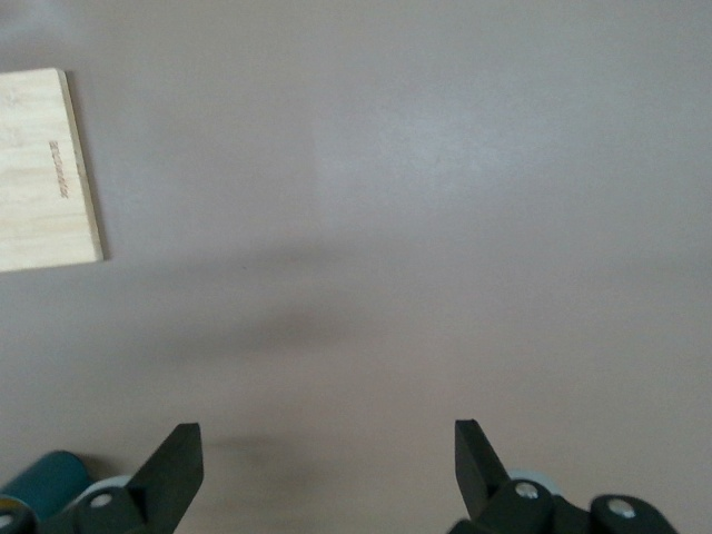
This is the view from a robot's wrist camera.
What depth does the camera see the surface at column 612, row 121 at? 0.531 m
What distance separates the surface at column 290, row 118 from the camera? 0.536 m
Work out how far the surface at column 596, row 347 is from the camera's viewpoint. 0.581 m
